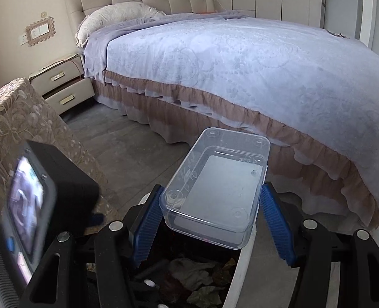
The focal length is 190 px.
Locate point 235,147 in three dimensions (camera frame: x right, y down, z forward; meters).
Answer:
(0.038, -0.005, 0.158)

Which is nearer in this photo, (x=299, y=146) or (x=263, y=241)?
(x=299, y=146)

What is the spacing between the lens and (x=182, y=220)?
0.372 ft

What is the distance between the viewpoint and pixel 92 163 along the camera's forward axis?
631 mm

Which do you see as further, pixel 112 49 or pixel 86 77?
pixel 86 77

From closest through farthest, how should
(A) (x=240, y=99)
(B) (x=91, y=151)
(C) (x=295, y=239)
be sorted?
(C) (x=295, y=239) < (A) (x=240, y=99) < (B) (x=91, y=151)

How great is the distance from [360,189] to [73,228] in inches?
19.07

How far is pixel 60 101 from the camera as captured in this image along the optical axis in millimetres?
1078

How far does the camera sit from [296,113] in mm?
376

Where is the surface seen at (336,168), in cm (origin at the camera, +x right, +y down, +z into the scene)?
(34.4, 4.0, 35.5)

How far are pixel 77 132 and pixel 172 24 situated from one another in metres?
0.898

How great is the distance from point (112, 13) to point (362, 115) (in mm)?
1690

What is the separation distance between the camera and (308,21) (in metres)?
1.838

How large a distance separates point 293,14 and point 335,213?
282.0 cm

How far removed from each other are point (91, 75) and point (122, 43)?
1.582 feet

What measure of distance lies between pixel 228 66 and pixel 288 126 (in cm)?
21.4

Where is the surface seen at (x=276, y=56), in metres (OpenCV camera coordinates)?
(0.192, -0.219, 0.361)

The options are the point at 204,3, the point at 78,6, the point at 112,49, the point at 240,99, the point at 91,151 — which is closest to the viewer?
the point at 240,99

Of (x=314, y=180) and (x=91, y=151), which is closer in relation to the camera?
(x=314, y=180)

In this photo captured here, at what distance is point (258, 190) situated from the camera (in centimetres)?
12.5

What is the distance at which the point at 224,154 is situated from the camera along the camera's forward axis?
0.156m

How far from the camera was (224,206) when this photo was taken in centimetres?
11.9

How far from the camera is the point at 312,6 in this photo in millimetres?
1634
